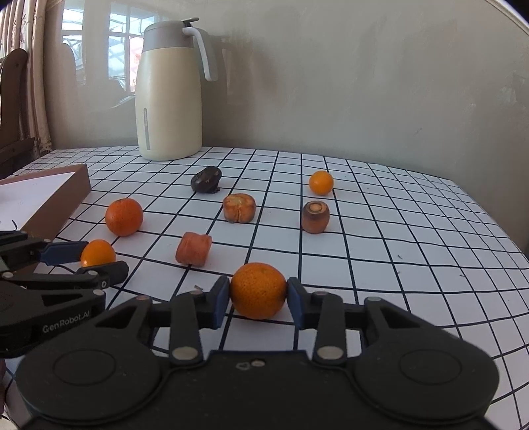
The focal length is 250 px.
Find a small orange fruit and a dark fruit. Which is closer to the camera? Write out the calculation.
Small orange fruit: pixel (258, 287), depth ≈ 13.2 cm
Dark fruit: pixel (206, 179), depth ≈ 30.5 cm
Compare the depths: 13.2 < 30.5
Answer: small orange fruit
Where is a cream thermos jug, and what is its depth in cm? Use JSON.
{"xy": [168, 79], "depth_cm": 35.2}
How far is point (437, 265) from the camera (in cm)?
21.0
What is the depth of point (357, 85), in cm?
42.1
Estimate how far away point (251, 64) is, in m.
0.433
